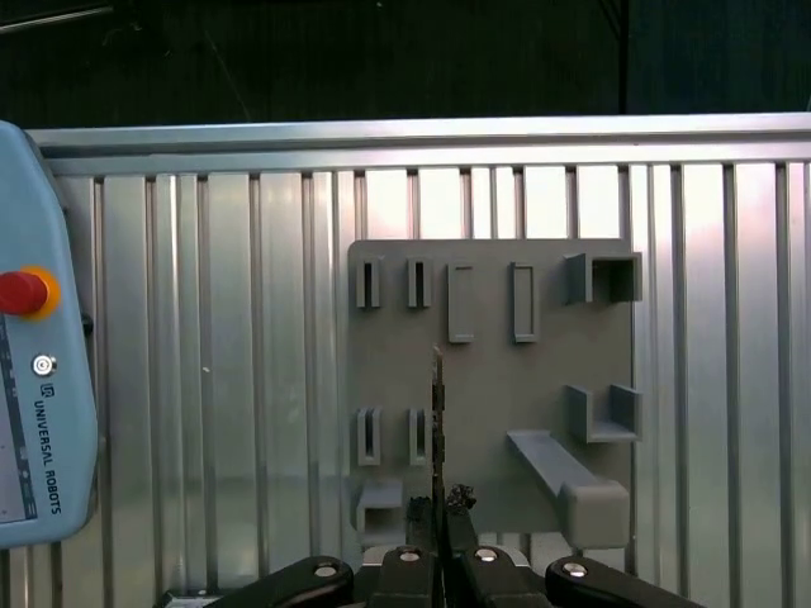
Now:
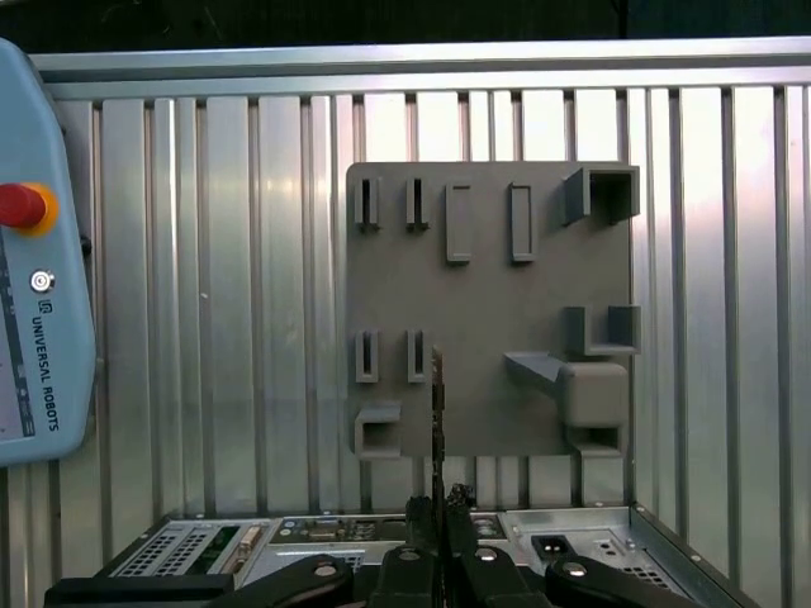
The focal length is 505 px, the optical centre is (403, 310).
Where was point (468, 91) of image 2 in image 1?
[470, 167]
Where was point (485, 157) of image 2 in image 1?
[487, 233]
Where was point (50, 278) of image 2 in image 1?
[51, 361]
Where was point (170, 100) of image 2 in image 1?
[171, 175]
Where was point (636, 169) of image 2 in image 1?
[638, 255]
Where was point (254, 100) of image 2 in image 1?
[255, 175]
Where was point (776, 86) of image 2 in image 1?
[777, 162]
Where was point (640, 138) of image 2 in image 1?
[642, 213]
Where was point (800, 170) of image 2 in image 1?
[801, 246]
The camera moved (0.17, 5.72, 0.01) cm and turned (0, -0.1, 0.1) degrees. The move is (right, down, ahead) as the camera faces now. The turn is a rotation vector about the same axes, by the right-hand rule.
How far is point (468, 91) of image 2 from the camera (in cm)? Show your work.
In image 1: (470, 167)
Lens distortion: small
Corrected for the turn = (470, 167) rotated by (0, 0.1, -0.1) degrees = (471, 167)
Disparity in y = 167 - 91 = 76 px
Pixels from centre = 167 - 310 = -143 px
Depth = (focal length · move down - pixels from centre · move ahead) / disparity = (505 · 5.72 - (-143) · 0.01) / 76 = (2888.6 - (-1.43)) / 76 = 2890.03 / 76 = 38.0 cm
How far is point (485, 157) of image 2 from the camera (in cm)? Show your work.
In image 1: (487, 233)
Lens distortion: small
Corrected for the turn = (487, 233) rotated by (0, 0.1, -0.1) degrees = (488, 233)
Disparity in y = 233 - 157 = 76 px
Pixels from centre = 233 - 310 = -77 px
Depth = (focal length · move down - pixels from centre · move ahead) / disparity = (505 · 5.72 - (-77) · 0.01) / 76 = (2888.6 - (-0.77)) / 76 = 2889.37 / 76 = 38.0 cm
